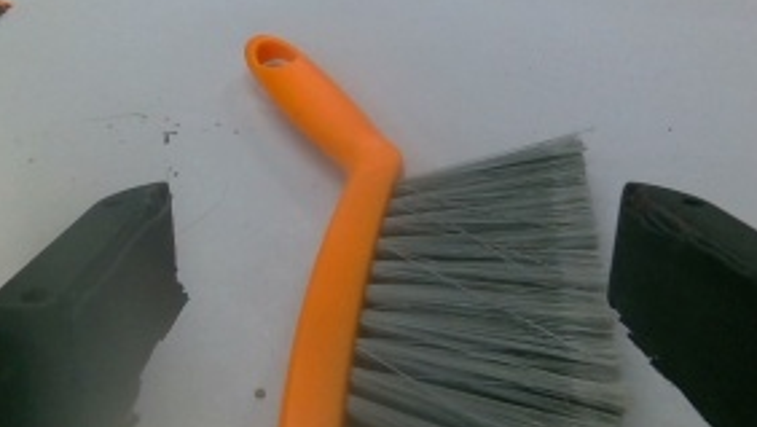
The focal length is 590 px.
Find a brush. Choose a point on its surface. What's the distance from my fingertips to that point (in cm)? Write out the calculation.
Where the fingertips would meet: pixel (388, 210), depth ≈ 11.2 cm
Brush: pixel (455, 401), depth ≈ 13.6 cm
Forward = object depth − fingertip depth = 13.6 − 11.2 = 2.4 cm
Right of the fingertips ≈ 1.7 cm
Down from the fingertips ≈ 4.6 cm
Distance = √(forward² + right² + down²) = √(2.4² + 1.7² + 4.6²) = 5.5 cm
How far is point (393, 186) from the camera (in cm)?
19.9
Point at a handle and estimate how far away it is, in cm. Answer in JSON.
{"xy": [301, 89], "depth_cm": 23.2}
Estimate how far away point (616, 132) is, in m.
0.211
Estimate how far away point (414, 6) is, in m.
0.292
